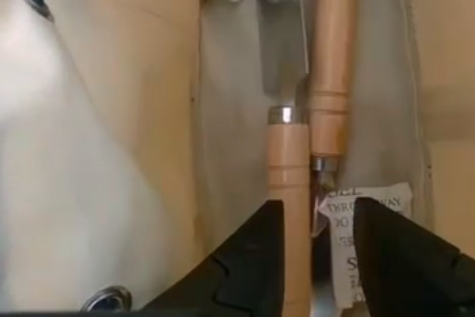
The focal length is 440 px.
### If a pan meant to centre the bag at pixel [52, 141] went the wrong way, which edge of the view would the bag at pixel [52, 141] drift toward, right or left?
Left.

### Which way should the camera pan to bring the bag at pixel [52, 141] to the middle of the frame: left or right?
Left.

